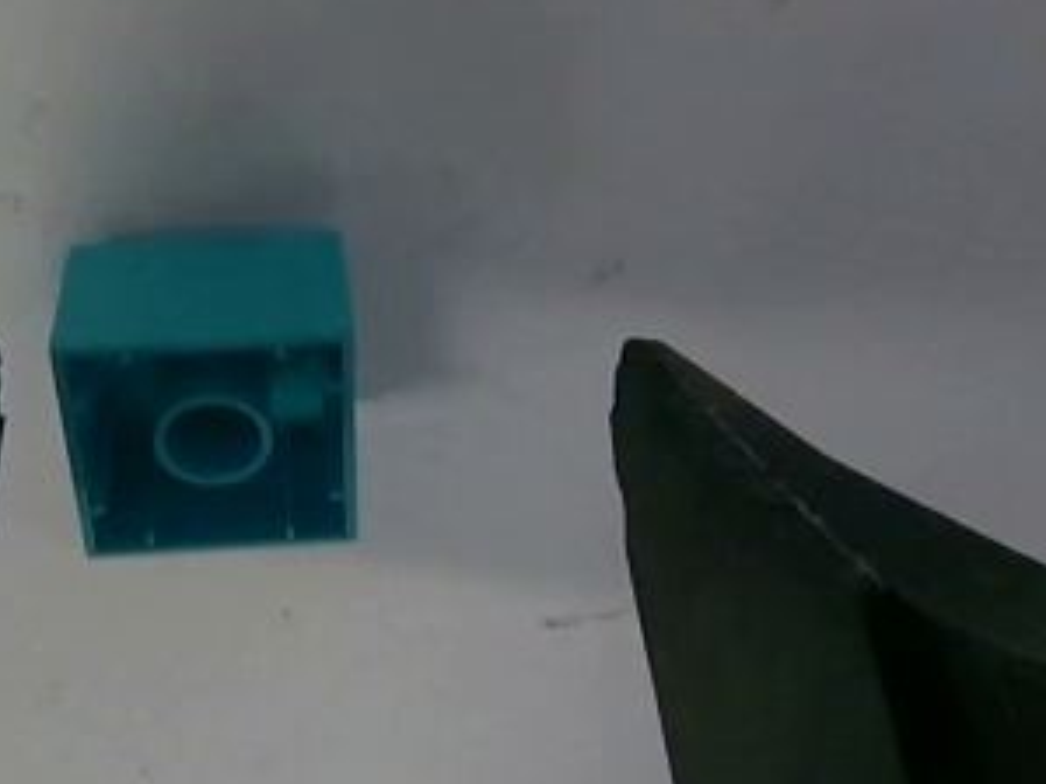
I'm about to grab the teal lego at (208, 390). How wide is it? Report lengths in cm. Something like 3.1 centimetres.
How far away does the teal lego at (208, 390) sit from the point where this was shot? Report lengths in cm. Close to 14.8 centimetres.
